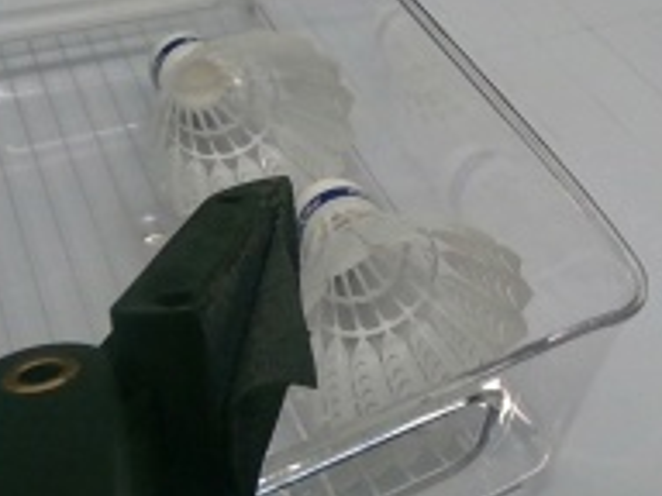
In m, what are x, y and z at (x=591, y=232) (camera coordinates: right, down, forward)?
(0.056, -0.003, 0.154)

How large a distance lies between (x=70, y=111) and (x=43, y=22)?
6.0 centimetres

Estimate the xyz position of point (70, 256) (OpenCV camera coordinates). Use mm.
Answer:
(-78, 3, 247)

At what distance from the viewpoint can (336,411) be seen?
0.614ft

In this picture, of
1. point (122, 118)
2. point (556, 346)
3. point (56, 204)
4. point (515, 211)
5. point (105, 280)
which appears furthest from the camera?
point (122, 118)

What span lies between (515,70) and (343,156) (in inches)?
4.29

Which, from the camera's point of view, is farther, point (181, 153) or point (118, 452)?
point (181, 153)

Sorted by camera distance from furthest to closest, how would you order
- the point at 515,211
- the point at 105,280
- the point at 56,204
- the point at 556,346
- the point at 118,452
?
the point at 56,204 → the point at 105,280 → the point at 515,211 → the point at 556,346 → the point at 118,452

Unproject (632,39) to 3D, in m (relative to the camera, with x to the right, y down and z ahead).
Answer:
(0.140, -0.098, 0.336)

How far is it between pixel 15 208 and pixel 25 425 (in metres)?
0.203

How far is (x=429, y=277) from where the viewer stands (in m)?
0.171

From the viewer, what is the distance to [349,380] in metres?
0.183

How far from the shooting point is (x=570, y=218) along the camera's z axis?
0.161 metres

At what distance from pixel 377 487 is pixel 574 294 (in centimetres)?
7.2

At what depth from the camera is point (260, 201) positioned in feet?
0.352

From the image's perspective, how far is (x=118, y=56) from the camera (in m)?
0.316

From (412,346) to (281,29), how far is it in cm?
19.5

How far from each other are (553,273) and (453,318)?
0.027 metres

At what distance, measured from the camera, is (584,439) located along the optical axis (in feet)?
0.658

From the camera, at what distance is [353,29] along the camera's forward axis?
33.6cm

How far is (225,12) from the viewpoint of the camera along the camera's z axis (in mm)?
340

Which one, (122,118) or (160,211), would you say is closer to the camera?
(160,211)

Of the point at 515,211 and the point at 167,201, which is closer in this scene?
the point at 515,211
